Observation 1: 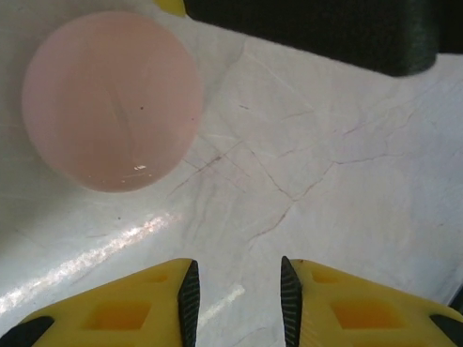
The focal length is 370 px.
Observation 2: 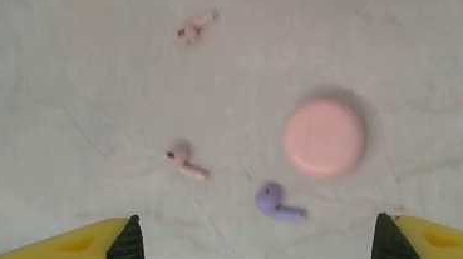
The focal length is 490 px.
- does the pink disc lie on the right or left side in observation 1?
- Left
